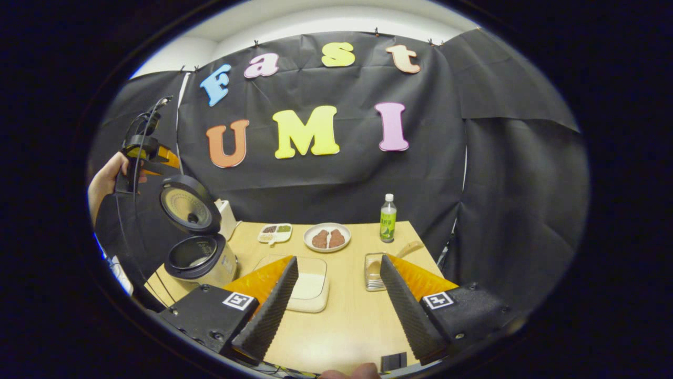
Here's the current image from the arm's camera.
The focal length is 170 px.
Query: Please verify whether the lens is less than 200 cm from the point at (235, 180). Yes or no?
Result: yes
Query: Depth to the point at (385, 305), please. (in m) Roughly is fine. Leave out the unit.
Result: 0.35
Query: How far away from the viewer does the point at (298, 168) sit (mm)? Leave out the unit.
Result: 909
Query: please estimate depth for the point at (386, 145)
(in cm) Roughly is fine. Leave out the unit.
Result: 85
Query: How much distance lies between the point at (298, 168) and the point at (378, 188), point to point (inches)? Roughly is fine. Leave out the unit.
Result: 18
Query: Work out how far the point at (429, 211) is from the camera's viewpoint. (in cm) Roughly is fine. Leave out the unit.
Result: 92
